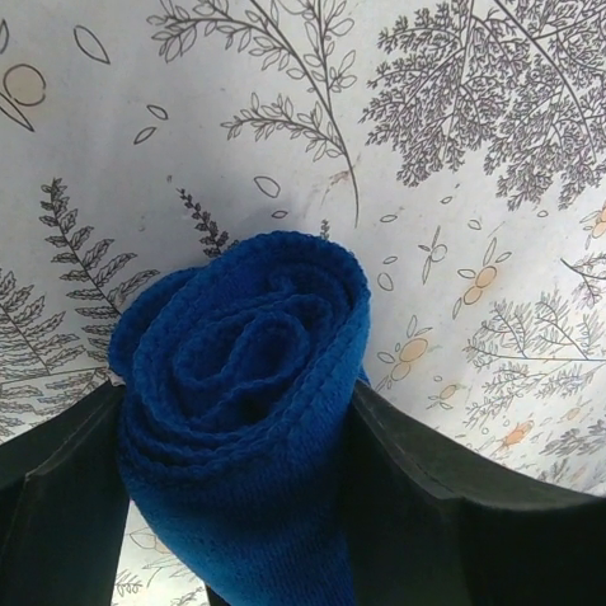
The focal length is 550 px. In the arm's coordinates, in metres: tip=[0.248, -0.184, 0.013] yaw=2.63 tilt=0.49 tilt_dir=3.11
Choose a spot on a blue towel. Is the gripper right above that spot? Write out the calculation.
Blue towel: pixel (243, 333)
Where the gripper would land: (234, 378)
Offset right in the picture ~ -0.002 m
Offset up in the picture ~ 0.023 m
Picture right, in the arm's axes = (cos(yaw), sin(yaw)) = (cos(2.63), sin(2.63)) = (-0.872, 0.490)
Picture up, in the arm's axes = (-sin(yaw), cos(yaw)) = (-0.490, -0.872)
Move = offset right * picture right + offset up * picture up = -0.002 * (-0.872, 0.490) + 0.023 * (-0.490, -0.872) = (-0.010, -0.021) m
New position = tip + move = (0.248, -0.184) + (-0.010, -0.021) = (0.238, -0.205) m
Distance to move = sqrt((-0.010)**2 + (-0.021)**2) = 0.023 m
Lined up (within 0.02 m)? 0.023 >= 0.02, so no
